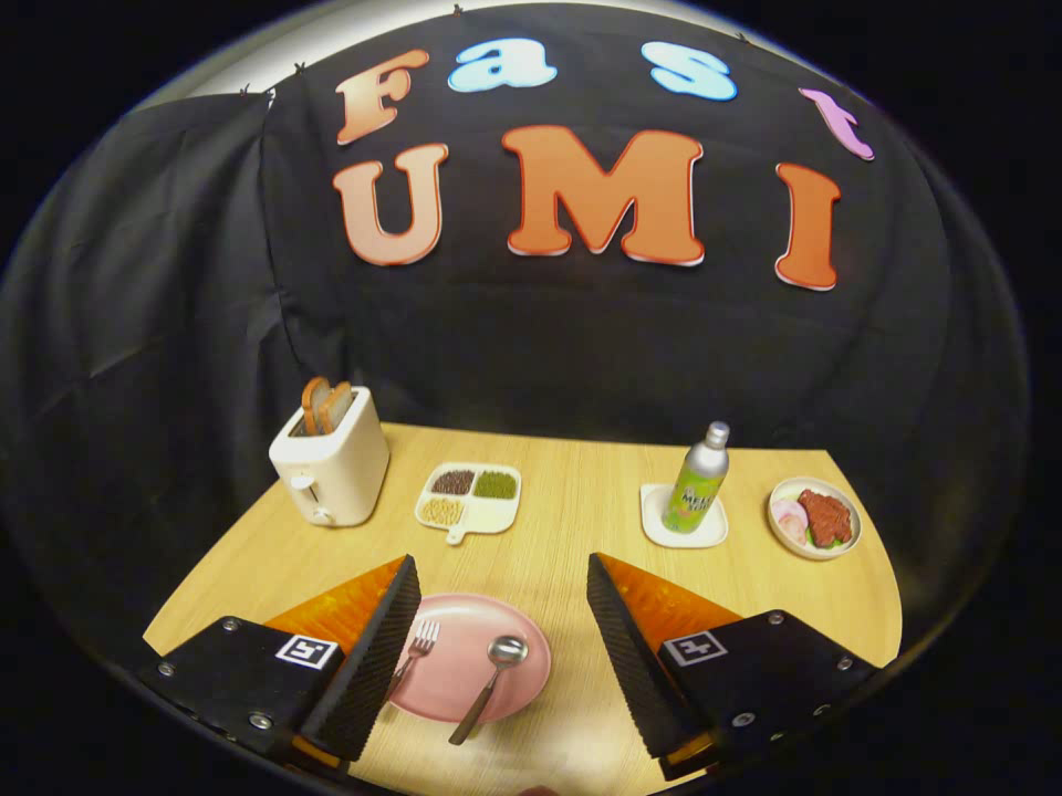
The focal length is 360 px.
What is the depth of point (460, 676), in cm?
29.0
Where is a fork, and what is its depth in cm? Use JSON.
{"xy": [417, 643], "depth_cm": 32.6}
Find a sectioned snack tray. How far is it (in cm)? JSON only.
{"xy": [468, 498], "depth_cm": 55.2}
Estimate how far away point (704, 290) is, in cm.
54.0
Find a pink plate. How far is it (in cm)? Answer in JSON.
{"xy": [530, 672], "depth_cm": 28.5}
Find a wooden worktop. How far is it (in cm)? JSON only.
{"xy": [573, 498], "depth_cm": 56.0}
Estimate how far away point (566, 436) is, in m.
0.83
